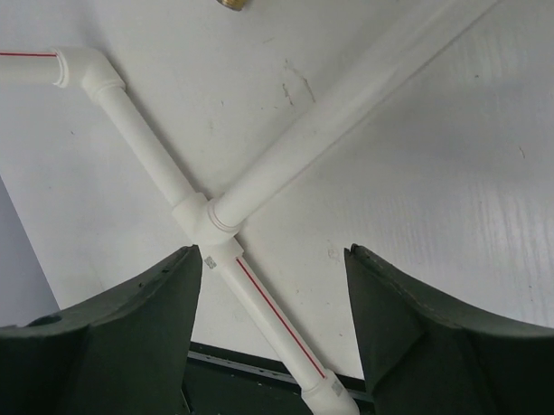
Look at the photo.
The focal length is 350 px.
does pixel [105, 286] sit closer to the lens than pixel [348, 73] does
No.

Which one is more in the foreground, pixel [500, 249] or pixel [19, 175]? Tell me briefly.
It's pixel [500, 249].

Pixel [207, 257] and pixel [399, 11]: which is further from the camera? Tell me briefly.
Farther: pixel [207, 257]

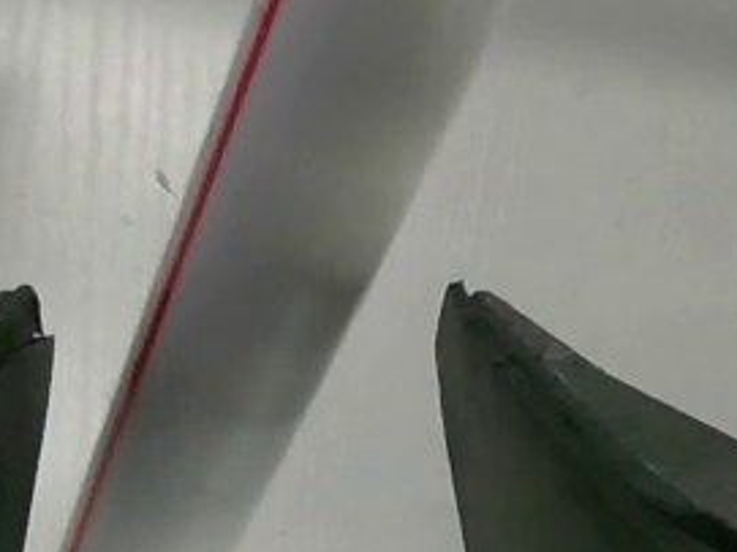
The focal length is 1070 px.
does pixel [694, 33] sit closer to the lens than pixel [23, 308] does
No.

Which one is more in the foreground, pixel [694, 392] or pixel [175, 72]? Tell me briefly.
It's pixel [175, 72].

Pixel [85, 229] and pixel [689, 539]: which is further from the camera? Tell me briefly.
Farther: pixel [85, 229]

